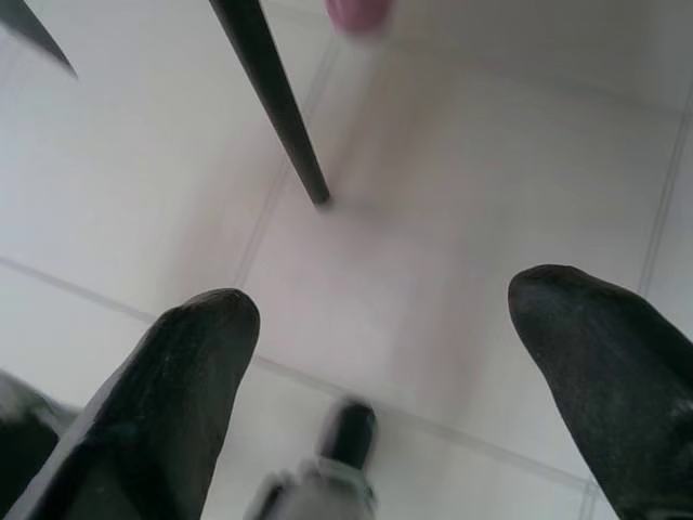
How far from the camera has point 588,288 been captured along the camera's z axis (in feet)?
0.248

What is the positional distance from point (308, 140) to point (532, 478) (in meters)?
0.513

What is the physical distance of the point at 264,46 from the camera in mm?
298

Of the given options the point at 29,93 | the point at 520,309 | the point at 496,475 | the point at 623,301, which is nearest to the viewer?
the point at 623,301

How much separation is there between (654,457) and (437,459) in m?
0.581

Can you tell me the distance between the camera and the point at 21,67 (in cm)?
82.2

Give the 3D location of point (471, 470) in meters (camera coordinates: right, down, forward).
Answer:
(0.164, 0.285, 0.579)

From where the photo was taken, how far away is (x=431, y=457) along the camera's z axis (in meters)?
0.584

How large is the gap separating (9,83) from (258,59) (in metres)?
0.790

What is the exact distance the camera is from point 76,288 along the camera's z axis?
698mm

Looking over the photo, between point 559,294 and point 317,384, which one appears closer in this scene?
point 559,294

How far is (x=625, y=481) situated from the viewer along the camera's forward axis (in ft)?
0.222

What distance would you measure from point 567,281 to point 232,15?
26.3 cm

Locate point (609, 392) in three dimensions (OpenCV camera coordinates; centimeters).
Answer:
(4.2, 2.2, 7.0)

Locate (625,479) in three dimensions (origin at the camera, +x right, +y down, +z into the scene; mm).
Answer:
(43, 35, 68)

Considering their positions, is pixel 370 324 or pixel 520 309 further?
pixel 370 324

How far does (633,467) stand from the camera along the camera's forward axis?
0.216 ft

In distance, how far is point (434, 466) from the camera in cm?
58.2

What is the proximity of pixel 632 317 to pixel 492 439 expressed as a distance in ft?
1.931

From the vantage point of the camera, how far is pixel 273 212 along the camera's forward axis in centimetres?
68.8

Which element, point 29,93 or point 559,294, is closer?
point 559,294

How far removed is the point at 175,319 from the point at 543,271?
2.91 inches

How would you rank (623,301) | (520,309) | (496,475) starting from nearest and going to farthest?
(623,301) < (520,309) < (496,475)
